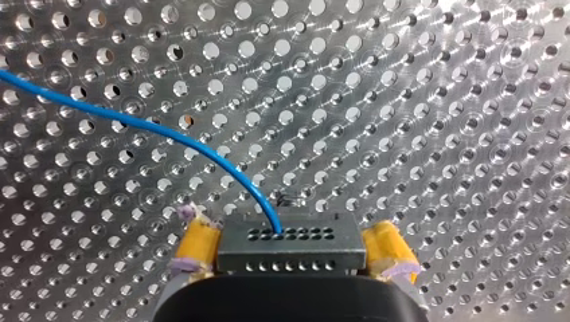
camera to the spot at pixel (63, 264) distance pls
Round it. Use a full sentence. The spot at pixel (63, 264) is at a depth of 28 cm.
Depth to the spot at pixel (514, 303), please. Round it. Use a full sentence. The distance between the camera and the spot at pixel (514, 303) comes out to 29 cm.
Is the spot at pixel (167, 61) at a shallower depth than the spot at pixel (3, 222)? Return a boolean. true
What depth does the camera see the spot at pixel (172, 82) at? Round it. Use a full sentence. The camera is separated from the spot at pixel (172, 82) by 23 cm.
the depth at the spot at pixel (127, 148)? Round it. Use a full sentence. The spot at pixel (127, 148) has a depth from the camera of 25 cm.
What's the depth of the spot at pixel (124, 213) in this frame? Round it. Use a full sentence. From the lens, the spot at pixel (124, 213) is about 27 cm away.
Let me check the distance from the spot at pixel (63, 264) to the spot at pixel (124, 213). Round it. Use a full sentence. The spot at pixel (63, 264) and the spot at pixel (124, 213) sit about 6 cm from each other.
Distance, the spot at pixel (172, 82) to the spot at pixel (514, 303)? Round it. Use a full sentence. The distance from the spot at pixel (172, 82) to the spot at pixel (514, 303) is 28 cm.
